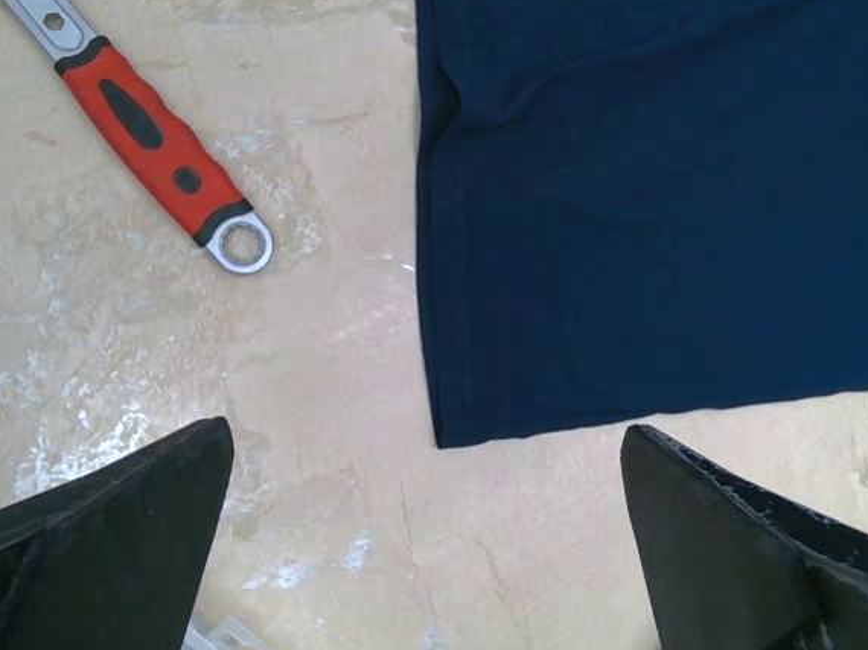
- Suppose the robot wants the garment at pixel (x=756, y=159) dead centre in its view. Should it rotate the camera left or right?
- Right.
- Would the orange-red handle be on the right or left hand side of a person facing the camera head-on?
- Right.
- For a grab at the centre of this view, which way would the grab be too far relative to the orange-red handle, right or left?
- Right.
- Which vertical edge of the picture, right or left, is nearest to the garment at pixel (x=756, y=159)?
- Right.
